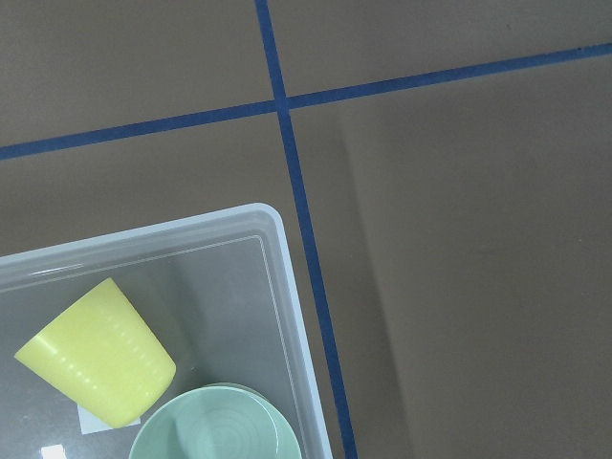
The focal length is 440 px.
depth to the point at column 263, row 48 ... 36.3 centimeters
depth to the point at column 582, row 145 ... 38.4 centimeters
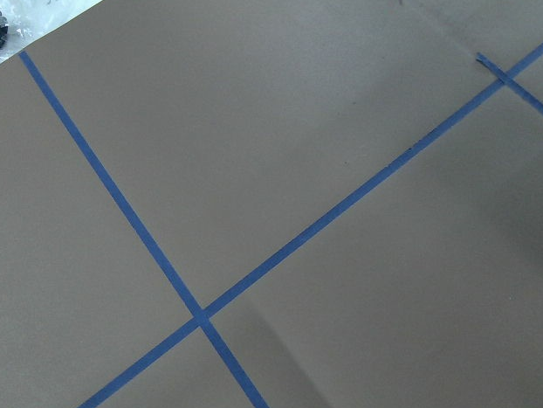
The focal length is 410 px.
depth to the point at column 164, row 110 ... 45.3 centimeters
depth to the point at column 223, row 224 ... 40.3 centimeters
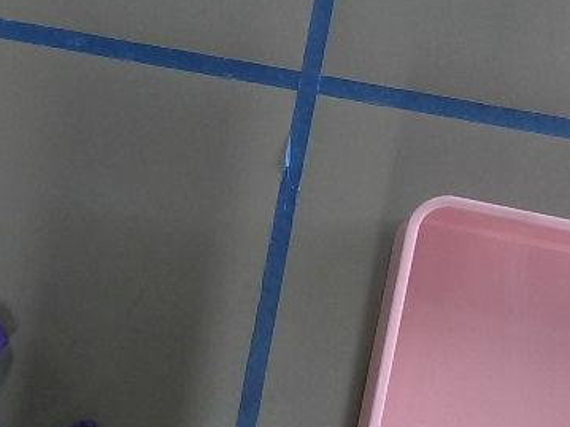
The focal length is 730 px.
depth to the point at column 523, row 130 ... 36.4 centimeters
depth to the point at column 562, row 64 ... 36.3 centimeters
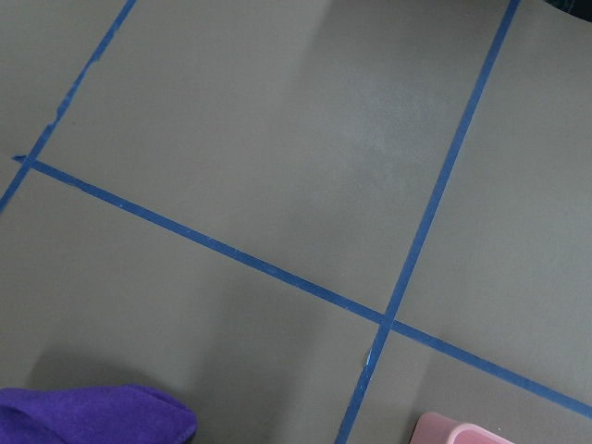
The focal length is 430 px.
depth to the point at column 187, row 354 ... 39.9 centimeters
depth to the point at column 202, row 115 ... 45.5 centimeters
